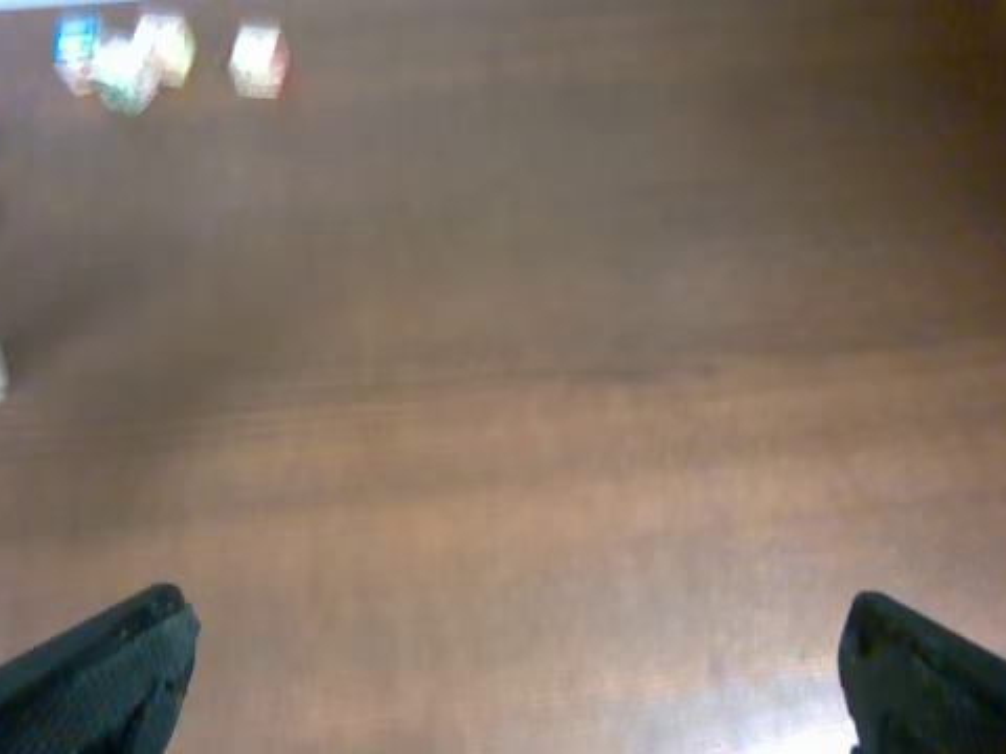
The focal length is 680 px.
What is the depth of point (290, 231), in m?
0.490
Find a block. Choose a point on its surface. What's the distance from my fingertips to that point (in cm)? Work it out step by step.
Where the fingertips would meet: pixel (512, 624), depth ≈ 9.5 cm
Block: pixel (260, 45), depth ≈ 52.9 cm
Forward = object depth − fingertip depth = 52.9 − 9.5 = 43.4 cm
Right of the fingertips ≈ -19.8 cm
Down from the fingertips ≈ -29.3 cm
Distance = √(forward² + right² + down²) = √(43.4² + (-19.8)² + (-29.3)²) = 56.0 cm
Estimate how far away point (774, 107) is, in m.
0.559
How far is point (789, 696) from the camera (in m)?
0.369
